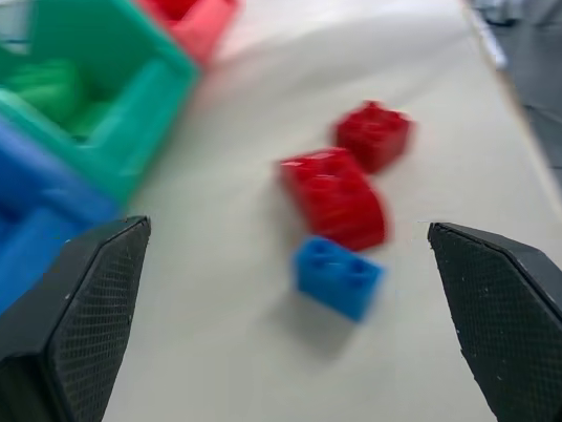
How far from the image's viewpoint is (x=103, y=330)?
0.071m

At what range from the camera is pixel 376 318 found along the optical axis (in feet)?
0.543

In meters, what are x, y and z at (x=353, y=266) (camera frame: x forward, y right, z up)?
(0.160, 0.028, -0.021)

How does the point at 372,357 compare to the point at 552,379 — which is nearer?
the point at 552,379

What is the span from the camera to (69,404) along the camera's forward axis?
0.194 feet

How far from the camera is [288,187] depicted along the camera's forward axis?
20.8 centimetres

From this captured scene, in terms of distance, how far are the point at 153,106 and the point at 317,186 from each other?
0.325ft

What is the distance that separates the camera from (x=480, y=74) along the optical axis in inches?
11.48

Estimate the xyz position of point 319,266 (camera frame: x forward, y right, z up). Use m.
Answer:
(0.160, 0.014, -0.021)

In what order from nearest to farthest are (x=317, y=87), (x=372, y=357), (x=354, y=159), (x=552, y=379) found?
(x=552, y=379) → (x=372, y=357) → (x=354, y=159) → (x=317, y=87)

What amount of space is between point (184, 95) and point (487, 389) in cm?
21.4

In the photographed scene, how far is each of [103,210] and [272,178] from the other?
0.091 m

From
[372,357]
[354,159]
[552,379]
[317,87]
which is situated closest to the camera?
[552,379]

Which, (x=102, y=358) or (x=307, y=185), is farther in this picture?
(x=307, y=185)

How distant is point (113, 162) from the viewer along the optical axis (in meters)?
0.182

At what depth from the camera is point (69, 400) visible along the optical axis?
0.059 metres

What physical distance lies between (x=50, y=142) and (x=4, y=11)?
0.450 ft

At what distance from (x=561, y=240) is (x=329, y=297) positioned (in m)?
0.110

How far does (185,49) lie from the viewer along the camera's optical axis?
247mm

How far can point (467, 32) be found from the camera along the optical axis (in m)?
0.338

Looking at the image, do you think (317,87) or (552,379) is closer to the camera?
(552,379)

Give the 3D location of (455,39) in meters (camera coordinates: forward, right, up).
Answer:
(0.331, 0.138, 0.136)
